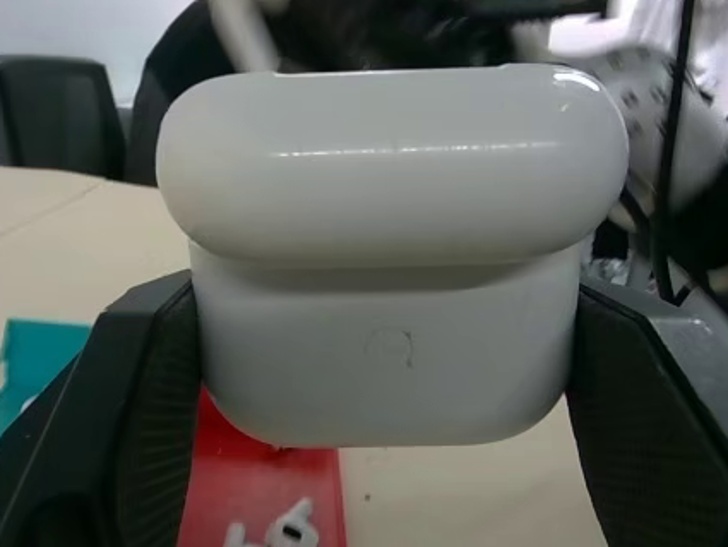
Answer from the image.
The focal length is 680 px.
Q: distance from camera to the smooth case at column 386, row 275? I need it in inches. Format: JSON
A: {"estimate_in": 3.3}
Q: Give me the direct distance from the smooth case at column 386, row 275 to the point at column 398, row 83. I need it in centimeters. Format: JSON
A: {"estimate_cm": 2.3}
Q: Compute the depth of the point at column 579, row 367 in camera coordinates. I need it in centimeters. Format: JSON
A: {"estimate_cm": 9.1}
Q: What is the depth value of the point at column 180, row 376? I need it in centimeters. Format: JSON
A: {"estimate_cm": 8.2}
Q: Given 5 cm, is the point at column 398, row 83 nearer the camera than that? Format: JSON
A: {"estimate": false}
